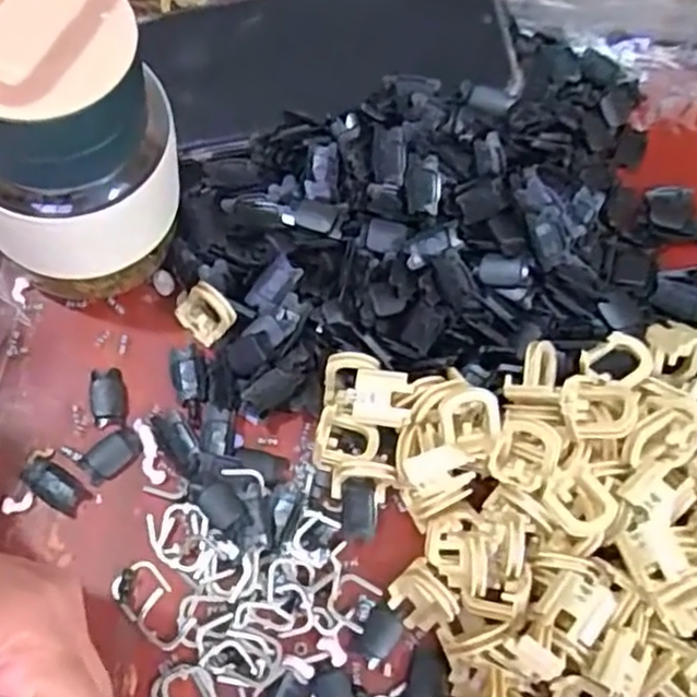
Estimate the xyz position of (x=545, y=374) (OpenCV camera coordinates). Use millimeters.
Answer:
(76, 11, 292)

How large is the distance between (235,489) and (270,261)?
3.64 inches

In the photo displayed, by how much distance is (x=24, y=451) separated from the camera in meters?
0.266

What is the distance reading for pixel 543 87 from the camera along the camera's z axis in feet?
1.133

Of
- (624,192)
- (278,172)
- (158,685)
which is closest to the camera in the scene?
(158,685)

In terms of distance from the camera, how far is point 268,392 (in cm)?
28.1

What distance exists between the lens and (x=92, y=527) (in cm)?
26.0

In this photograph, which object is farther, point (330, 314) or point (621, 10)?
point (621, 10)

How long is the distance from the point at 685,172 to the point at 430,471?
20.8 centimetres

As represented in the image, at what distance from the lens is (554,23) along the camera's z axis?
371 millimetres

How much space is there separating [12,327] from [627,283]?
253 millimetres

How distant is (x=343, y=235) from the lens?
11.38 inches

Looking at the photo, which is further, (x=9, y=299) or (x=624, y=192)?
(x=624, y=192)

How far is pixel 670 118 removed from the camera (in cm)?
38.1

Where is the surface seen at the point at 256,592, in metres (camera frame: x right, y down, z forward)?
(-0.035, 0.091, 0.258)

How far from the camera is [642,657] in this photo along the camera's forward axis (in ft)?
0.828

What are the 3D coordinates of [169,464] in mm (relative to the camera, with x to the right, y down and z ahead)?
(-70, 46, 271)

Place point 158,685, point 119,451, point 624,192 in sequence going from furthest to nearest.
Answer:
point 624,192, point 119,451, point 158,685

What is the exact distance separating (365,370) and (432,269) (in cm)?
4.9

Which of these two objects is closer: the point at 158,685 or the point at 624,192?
the point at 158,685

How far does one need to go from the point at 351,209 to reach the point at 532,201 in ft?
0.238

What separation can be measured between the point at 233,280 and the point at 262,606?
0.129m

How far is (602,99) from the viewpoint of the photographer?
36.7 centimetres
